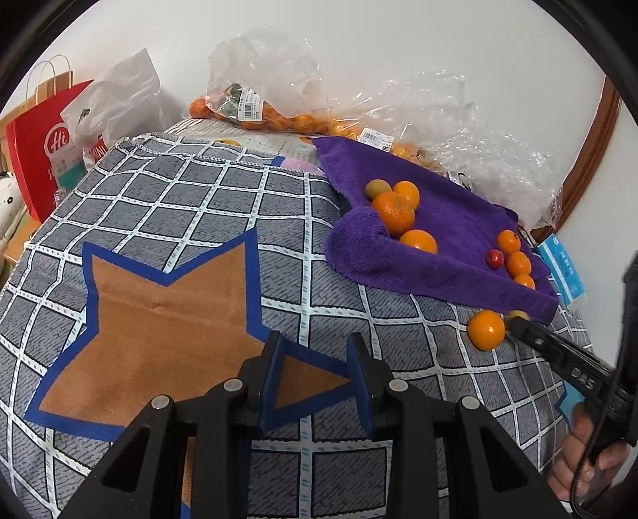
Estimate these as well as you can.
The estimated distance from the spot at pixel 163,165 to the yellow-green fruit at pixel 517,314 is 366 millimeters.
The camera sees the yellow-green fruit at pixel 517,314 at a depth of 163 millimeters.
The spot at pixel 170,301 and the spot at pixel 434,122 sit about 484 millimeters from each other.
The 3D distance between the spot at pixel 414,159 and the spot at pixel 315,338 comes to 376 millimeters.
